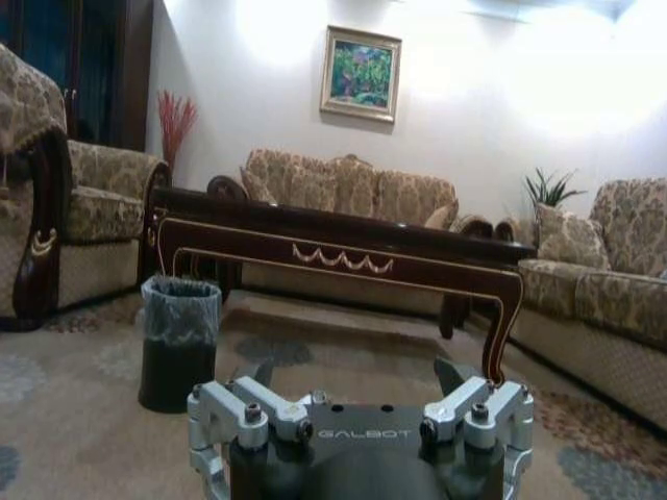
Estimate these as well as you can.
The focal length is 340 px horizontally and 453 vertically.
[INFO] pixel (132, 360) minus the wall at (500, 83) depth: -220 cm
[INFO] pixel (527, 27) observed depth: 341 cm
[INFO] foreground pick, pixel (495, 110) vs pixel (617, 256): pixel (617, 256)
